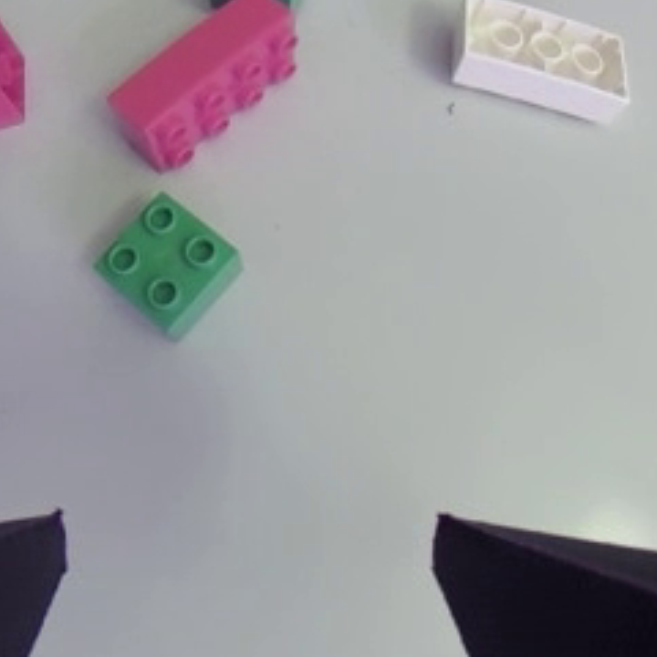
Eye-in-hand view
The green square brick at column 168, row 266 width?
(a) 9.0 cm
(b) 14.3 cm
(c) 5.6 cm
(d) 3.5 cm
(d) 3.5 cm
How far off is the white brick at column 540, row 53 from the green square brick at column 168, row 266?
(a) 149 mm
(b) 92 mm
(a) 149 mm
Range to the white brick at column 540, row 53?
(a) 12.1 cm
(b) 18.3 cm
(b) 18.3 cm
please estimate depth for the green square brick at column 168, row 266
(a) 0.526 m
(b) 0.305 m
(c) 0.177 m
(c) 0.177 m
